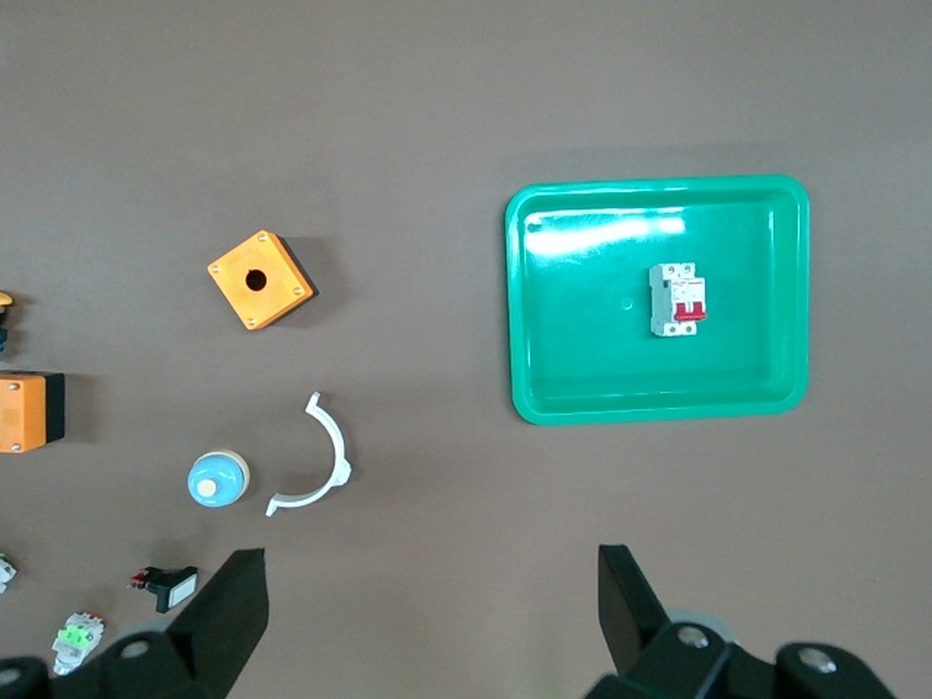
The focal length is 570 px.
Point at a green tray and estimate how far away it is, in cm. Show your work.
Location: (656, 187)
Endpoints: (506, 306), (809, 293)
Span in pixels = √((809 − 506)² + (306 − 293)²) = 303 px
True span ≈ 33.5 cm
Distance from the camera = focal length × true span / span in pixels = 570 × 33.5 / 303 = 63.0 cm
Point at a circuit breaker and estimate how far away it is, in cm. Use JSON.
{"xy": [676, 300], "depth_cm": 57.6}
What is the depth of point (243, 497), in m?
0.659
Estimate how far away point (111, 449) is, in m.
0.652
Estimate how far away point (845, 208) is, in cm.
63.5
